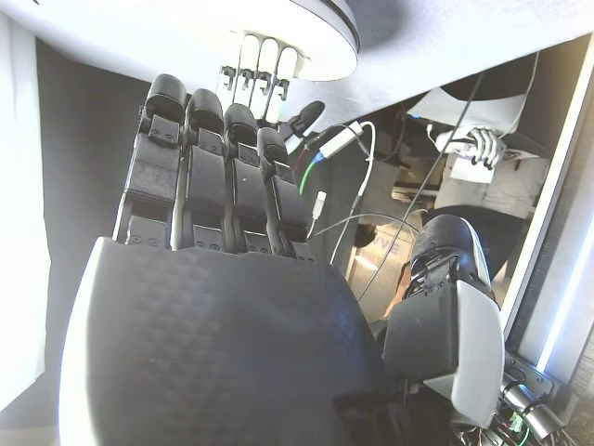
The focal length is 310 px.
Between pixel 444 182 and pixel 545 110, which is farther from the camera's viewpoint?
pixel 444 182

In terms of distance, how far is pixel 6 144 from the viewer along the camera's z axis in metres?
0.511

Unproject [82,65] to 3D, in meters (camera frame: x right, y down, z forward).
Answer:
(-0.503, -0.402, 0.670)

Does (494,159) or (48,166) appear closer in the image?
(48,166)

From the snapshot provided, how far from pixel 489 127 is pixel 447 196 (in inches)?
21.26

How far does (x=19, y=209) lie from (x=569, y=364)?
34.75 inches

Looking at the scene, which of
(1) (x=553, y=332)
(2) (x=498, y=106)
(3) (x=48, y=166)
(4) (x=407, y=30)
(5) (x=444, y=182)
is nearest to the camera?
(4) (x=407, y=30)

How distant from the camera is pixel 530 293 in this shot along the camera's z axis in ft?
1.433

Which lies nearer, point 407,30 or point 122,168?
point 407,30

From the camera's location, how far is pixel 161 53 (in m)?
0.523

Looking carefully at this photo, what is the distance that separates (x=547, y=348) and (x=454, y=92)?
73.1cm

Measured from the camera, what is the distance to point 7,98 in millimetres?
508

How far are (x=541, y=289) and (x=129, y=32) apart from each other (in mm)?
710

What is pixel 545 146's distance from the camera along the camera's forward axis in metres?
0.976

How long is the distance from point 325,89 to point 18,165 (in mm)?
557

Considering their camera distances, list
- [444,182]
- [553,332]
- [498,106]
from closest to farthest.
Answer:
[553,332] < [498,106] < [444,182]

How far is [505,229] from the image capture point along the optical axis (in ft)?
4.365

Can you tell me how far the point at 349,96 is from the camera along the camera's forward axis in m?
0.514

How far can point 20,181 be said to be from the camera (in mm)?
534

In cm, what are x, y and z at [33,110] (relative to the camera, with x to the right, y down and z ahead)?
(-50.8, -25.1, 55.5)

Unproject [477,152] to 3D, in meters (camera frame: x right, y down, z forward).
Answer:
(0.520, -0.279, 0.929)

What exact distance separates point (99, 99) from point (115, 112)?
40 mm

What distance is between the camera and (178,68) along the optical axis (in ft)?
1.910
